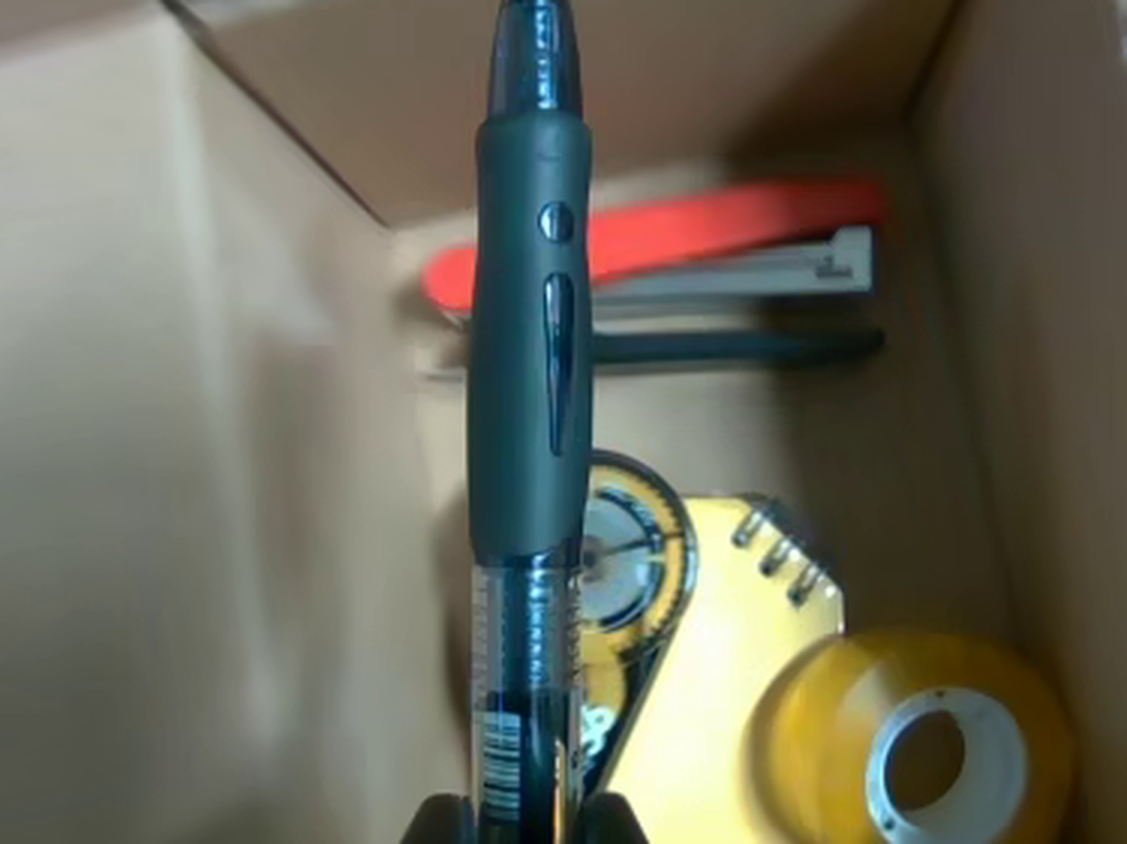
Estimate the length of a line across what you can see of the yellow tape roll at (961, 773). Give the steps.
True size ≈ 6.0 cm
Edges: (761, 773), (1071, 773)
Size in the image = 1071 − 761 = 310 px
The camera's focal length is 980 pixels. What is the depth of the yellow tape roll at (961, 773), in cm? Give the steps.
Distance from the camera = focal length × true size / size in the image = 980 × 6.0 / 310 = 19.0 cm
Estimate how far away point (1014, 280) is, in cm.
18.6
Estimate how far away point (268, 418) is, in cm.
16.8
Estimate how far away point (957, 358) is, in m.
0.219
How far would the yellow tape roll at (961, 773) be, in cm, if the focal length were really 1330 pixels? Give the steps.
Distance from the camera = focal length × true size / size in the image = 1330 × 6.0 / 310 = 25.7 cm
